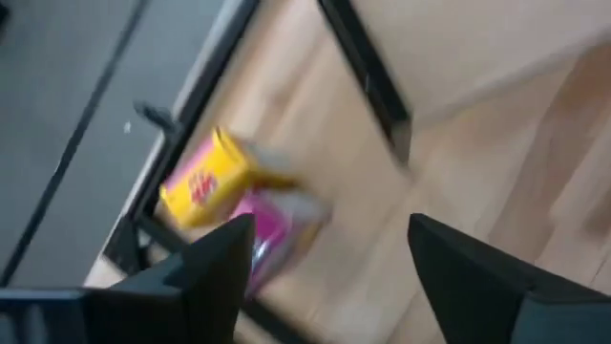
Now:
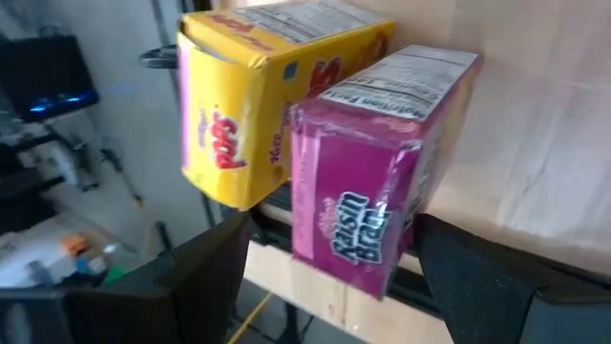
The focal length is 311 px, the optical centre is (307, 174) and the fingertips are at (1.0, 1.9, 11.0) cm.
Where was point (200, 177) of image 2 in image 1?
[172, 199]
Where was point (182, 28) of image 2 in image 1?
[218, 133]
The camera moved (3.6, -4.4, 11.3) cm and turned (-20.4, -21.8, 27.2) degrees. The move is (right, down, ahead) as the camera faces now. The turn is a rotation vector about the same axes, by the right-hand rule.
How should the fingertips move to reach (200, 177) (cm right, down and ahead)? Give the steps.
Match in image 1: (172, 199)
Lens distortion: small
Without the rotation = (172, 199) rotated by (20.4, 21.8, -27.2) degrees = (293, 120)
Parallax in x = 293 - 200 = 93 px
Pixels from centre = 293 - 307 = -14 px
Depth = (focal length * move right - pixels from centre * move ahead) / parallax = (311 * 3.6 - (-14) * 11.3) / 93 = (1119.6 - (-158.2)) / 93 = 1277.8 / 93 = 13.7 cm
Right of the camera = (x - centre x) * depth / focal length = (200 - 307) * 13.7 / 311 = -4.7 cm
Down from the camera = (y - centre y) * depth / focal length = (177 - 174) * 13.7 / 311 = 0.1 cm
From the fingertips = (right, down, depth) - fingertips = (-4.7, 0.1, 13.7) - (1.0, 1.9, 11.0) = (-5.7, -1.8, 2.7) cm
Between the fingers? no
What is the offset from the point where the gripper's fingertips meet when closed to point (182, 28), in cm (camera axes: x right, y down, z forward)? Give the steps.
Match in image 1: (218, 133)
Lens distortion: small
Without the rotation = (218, 133) rotated by (20.4, 21.8, -27.2) degrees = (296, 39)
Parallax in x = 296 - 182 = 114 px
Pixels from centre = 296 - 307 = -11 px
Depth = (focal length * move right - pixels from centre * move ahead) / parallax = (311 * 3.6 - (-11) * 11.3) / 114 = (1119.6 - (-124.3)) / 114 = 1243.9 / 114 = 10.9 cm
Right of the camera = (x - centre x) * depth / focal length = (182 - 307) * 10.9 / 311 = -4.4 cm
Down from the camera = (y - centre y) * depth / focal length = (28 - 174) * 10.9 / 311 = -5.1 cm
From the fingertips = (right, down, depth) - fingertips = (-4.4, -5.1, 10.9) - (1.0, 1.9, 11.0) = (-5.4, -7.0, -0.1) cm
Between the fingers? no
